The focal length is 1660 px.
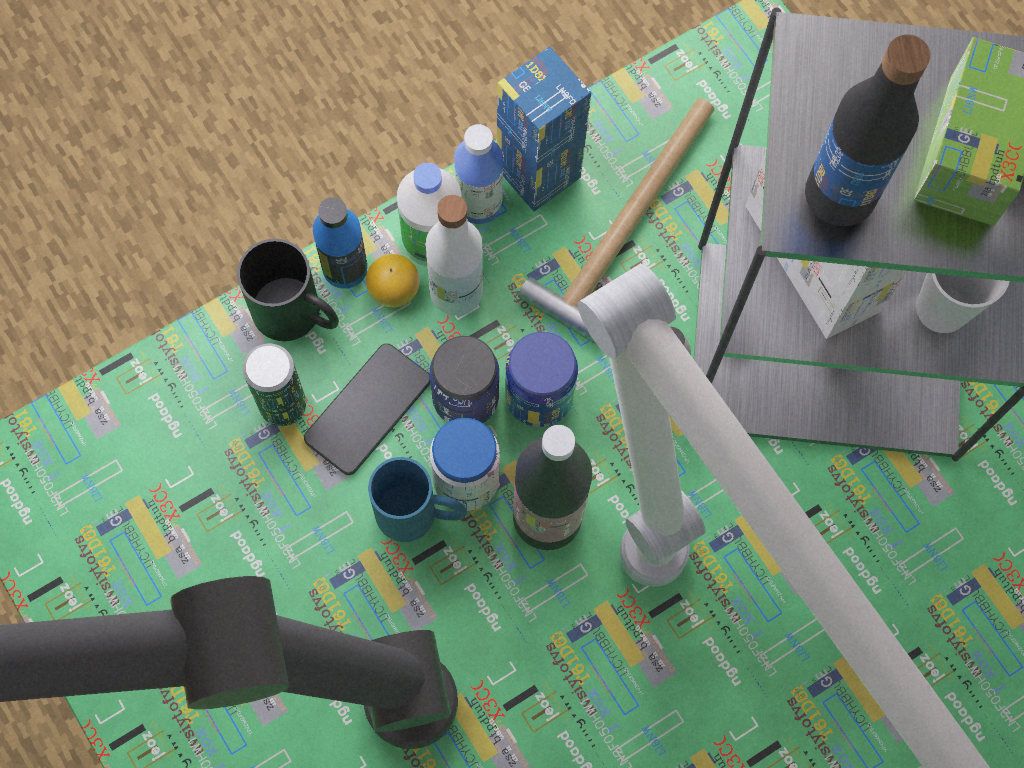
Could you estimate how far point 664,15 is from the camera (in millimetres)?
2939

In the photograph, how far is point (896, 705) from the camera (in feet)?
4.294

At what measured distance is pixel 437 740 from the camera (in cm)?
173.8

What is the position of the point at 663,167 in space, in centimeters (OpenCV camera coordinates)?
(17.5, -25.0, 192.1)

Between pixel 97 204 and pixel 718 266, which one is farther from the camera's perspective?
pixel 97 204

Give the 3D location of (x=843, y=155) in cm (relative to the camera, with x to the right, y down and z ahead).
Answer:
(25.1, -17.3, 125.9)

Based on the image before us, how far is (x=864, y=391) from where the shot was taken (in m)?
1.855

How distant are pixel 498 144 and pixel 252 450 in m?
0.440

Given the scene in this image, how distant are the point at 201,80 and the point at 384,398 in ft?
4.057

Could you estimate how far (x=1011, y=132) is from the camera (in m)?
1.313

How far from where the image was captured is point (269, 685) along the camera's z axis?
1.197 m

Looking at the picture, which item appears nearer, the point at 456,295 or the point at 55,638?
the point at 55,638

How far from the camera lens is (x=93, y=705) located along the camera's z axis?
174.9 cm

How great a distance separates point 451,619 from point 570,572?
0.453ft

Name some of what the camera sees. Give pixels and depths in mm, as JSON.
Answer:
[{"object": "can", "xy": [274, 384], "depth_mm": 1720}, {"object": "jar", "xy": [464, 379], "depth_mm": 1748}]

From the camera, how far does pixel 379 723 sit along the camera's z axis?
1566 mm

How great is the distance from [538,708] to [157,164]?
1.443 m

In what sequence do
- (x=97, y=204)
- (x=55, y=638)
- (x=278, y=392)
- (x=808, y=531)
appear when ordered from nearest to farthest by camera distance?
(x=55, y=638) → (x=808, y=531) → (x=278, y=392) → (x=97, y=204)
